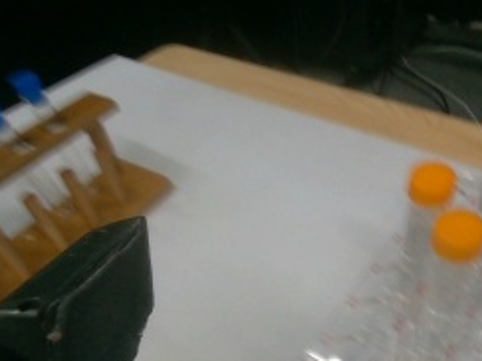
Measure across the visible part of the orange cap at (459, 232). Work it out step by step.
Actual span ~ 2.1 cm
Endpoints: (453, 261), (465, 211)
Span in the image = sqrt((465 - 453)**2 + (261 - 211)**2) = 51 px
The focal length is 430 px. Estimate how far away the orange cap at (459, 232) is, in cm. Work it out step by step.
Distance from the camera = focal length * actual span / span in the image = 430 * 2.1 / 51 = 17.7 cm
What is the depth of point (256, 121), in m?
0.459
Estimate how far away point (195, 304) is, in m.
0.300
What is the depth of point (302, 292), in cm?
30.0
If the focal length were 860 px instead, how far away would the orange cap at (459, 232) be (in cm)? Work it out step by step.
Distance from the camera = focal length * actual span / span in the image = 860 * 2.1 / 51 = 35.4 cm
